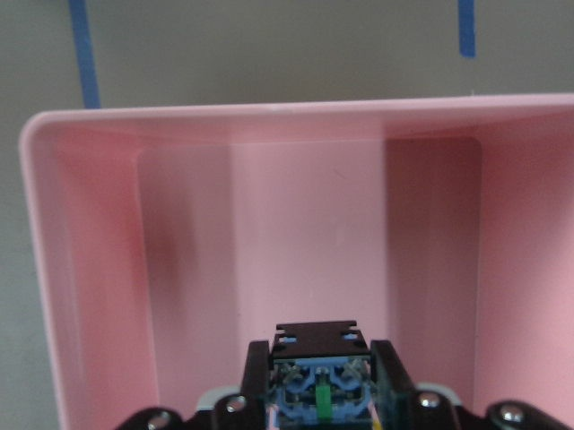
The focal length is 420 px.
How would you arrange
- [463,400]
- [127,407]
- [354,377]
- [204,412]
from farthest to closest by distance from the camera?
1. [463,400]
2. [127,407]
3. [354,377]
4. [204,412]

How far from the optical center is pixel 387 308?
275 mm

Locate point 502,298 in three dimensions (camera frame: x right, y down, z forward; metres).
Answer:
(0.133, 0.051, 0.257)

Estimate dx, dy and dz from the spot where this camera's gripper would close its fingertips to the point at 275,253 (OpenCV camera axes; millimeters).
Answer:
(-20, -34, 108)

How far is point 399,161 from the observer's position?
26.2 centimetres

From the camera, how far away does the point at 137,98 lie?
0.255 meters

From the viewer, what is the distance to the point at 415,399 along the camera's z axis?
0.112 metres

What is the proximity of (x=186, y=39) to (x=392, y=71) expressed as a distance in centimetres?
12.6

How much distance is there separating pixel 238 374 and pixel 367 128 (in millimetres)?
180

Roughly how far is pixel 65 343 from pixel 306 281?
0.467 feet

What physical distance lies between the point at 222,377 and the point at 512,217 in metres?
0.209

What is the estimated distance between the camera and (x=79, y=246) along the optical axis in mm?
194

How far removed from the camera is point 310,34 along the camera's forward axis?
0.252m

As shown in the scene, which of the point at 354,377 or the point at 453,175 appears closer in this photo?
the point at 354,377

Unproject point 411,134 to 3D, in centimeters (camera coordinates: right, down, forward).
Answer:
(7.5, -5.0, 25.4)

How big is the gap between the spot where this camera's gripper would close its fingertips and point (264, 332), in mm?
121

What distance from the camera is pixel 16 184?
0.857ft

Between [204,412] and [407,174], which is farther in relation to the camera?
[407,174]

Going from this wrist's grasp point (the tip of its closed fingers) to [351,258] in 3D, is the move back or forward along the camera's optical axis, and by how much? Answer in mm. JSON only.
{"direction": "forward", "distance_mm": 110}

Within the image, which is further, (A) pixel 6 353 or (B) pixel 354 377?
(A) pixel 6 353

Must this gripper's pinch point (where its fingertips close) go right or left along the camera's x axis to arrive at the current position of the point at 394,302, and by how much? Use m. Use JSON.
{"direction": "right", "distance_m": 0.058}

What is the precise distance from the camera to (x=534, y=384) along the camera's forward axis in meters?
0.232

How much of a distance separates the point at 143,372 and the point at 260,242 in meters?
0.114

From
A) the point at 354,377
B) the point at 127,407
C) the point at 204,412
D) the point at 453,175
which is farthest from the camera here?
the point at 453,175

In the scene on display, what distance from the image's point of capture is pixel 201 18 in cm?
24.9

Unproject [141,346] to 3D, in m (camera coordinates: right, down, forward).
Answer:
(-0.094, 0.083, 0.267)

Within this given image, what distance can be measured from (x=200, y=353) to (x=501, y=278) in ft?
0.651
